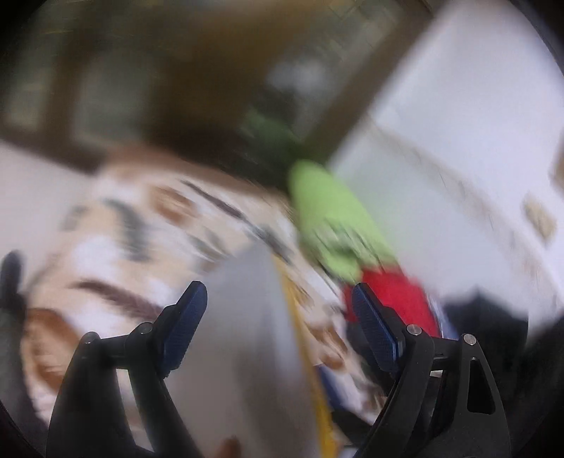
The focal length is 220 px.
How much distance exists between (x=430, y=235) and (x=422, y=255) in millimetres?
85

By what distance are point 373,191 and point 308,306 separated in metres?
0.763

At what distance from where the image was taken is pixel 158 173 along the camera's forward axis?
1.637 feet

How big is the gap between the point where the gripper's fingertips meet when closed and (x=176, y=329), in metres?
0.070

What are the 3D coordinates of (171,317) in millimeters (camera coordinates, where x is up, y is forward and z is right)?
(-36, 78, -45)

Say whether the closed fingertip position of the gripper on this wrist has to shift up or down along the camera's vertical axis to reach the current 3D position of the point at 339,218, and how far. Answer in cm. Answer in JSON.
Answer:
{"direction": "up", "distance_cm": 6.5}

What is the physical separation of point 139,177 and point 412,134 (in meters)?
1.139

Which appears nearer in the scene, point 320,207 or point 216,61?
point 320,207

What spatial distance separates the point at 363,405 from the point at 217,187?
0.699 meters

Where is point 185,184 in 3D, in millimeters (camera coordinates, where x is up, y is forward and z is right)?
(122, 532, -252)

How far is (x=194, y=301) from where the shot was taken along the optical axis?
0.321 feet

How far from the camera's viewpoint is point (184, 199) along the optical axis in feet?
1.597

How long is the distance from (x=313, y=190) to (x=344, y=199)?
0.112 metres

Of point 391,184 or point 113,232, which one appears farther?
point 391,184

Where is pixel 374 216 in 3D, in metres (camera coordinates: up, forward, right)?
(0.066, 0.978, 0.456)

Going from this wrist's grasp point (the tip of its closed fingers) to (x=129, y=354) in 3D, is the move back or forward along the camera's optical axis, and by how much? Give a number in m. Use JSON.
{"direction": "back", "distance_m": 0.077}

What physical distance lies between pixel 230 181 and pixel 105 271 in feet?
1.683

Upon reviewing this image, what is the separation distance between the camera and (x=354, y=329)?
489 mm

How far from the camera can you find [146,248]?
0.332m

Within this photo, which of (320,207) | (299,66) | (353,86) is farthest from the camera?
(353,86)

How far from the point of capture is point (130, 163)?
1.531 feet

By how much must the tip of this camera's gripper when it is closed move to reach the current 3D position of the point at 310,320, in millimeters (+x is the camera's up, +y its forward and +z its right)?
(-171, 336, 71)

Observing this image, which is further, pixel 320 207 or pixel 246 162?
pixel 246 162

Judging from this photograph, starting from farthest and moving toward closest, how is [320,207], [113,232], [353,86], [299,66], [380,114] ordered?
[380,114] > [353,86] > [299,66] > [320,207] > [113,232]

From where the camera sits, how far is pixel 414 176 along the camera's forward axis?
82.4 centimetres

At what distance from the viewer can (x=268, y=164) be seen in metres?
1.126

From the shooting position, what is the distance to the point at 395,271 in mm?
672
